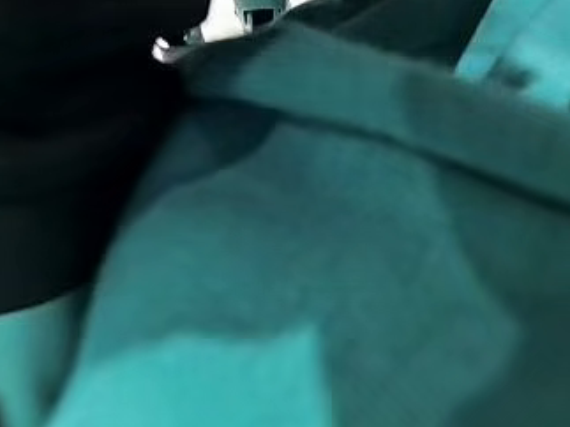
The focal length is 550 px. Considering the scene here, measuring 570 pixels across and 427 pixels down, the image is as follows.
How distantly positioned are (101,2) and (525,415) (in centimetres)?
9.2

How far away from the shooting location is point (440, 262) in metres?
0.078

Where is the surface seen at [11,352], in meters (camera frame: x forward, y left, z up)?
(0.077, 0.037, -0.019)

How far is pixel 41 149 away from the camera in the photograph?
64mm

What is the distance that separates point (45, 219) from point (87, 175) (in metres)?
0.015

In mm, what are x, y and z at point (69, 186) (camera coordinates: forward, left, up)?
(70, 26, 3)

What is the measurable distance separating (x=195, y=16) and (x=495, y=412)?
82 millimetres

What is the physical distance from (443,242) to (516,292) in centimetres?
1.5

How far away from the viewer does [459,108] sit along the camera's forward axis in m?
0.077

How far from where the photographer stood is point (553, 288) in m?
0.078

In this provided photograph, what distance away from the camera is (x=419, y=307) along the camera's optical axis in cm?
8.4

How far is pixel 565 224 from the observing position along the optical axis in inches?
2.70

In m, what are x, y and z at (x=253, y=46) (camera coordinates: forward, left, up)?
(0.082, 0.005, 0.024)

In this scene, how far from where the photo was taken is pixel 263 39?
0.272ft

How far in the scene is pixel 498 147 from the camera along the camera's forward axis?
0.071m

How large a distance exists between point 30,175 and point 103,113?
0.045ft

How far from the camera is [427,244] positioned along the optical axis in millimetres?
77
